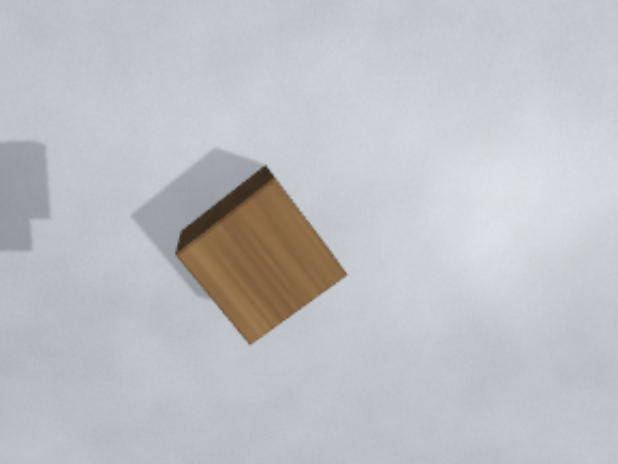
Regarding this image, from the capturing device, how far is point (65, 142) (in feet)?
0.66

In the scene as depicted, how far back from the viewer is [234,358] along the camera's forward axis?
22.3 cm

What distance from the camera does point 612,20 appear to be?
0.22 meters

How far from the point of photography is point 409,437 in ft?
0.78

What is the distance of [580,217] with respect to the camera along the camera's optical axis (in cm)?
22.9

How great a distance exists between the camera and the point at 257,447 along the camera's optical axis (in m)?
0.23

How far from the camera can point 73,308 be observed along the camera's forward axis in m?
0.21

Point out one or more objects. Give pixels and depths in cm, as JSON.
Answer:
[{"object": "block", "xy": [257, 255], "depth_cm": 18.1}]

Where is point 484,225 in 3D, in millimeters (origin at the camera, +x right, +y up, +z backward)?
(55, 1, -226)

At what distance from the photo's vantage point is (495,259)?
22.9 cm
